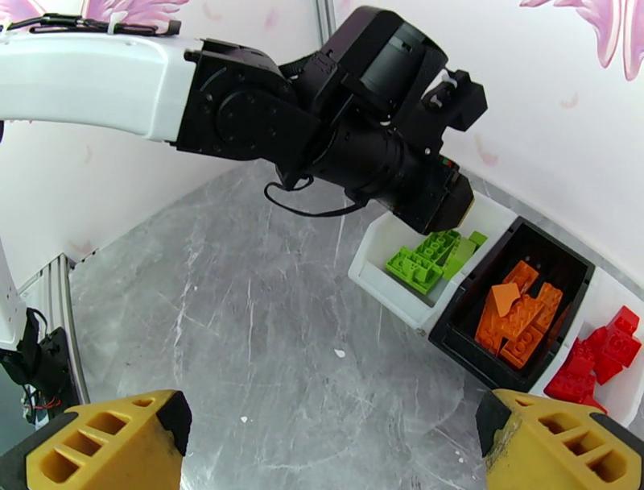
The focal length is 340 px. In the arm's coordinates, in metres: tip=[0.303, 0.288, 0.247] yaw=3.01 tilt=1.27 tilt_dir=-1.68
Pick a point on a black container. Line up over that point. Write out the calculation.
Black container: at (562, 267)
Spot straight below the gripper: (354, 481)
Error right in the image ≈ 0.262 m
Error up in the image ≈ 0.187 m
Image right, in the arm's axes = (cos(yaw), sin(yaw)) = (cos(3.01), sin(3.01)) = (-0.991, 0.131)
Image up, in the arm's axes = (-sin(yaw), cos(yaw)) = (-0.131, -0.991)
Move = error right × image right + error up × image up = 0.262 × (-0.991, 0.131) + 0.187 × (-0.131, -0.991) = (-0.284, -0.151) m
Target = tip + move = (0.303, 0.288) + (-0.284, -0.151) = (0.019, 0.137) m
Length of the move = √((-0.284)² + (-0.151)²) = 0.322 m
Already lined up (within 0.02 m)? 0.322 ≥ 0.02, so no
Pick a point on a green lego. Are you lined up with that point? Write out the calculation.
Green lego: at (457, 254)
Spot straight below the gripper: (354, 481)
Error right in the image ≈ 0.128 m
Error up in the image ≈ 0.224 m
Image right, in the arm's axes = (cos(yaw), sin(yaw)) = (cos(3.01), sin(3.01)) = (-0.991, 0.131)
Image up, in the arm's axes = (-sin(yaw), cos(yaw)) = (-0.131, -0.991)
Move = error right × image right + error up × image up = 0.128 × (-0.991, 0.131) + 0.224 × (-0.131, -0.991) = (-0.156, -0.205) m
Target = tip + move = (0.303, 0.288) + (-0.156, -0.205) = (0.147, 0.083) m
Length of the move = √((-0.156)² + (-0.205)²) = 0.258 m
Lined up (within 0.02 m)? 0.258 ≥ 0.02, so no
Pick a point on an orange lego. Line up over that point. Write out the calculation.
Orange lego: at (524, 276)
Spot straight below the gripper: (354, 481)
Error right in the image ≈ 0.221 m
Error up in the image ≈ 0.204 m
Image right, in the arm's axes = (cos(yaw), sin(yaw)) = (cos(3.01), sin(3.01)) = (-0.991, 0.131)
Image up, in the arm's axes = (-sin(yaw), cos(yaw)) = (-0.131, -0.991)
Move = error right × image right + error up × image up = 0.221 × (-0.991, 0.131) + 0.204 × (-0.131, -0.991) = (-0.246, -0.173) m
Target = tip + move = (0.303, 0.288) + (-0.246, -0.173) = (0.057, 0.115) m
Length of the move = √((-0.246)² + (-0.173)²) = 0.301 m
Already lined up (within 0.02 m)? 0.301 ≥ 0.02, so no
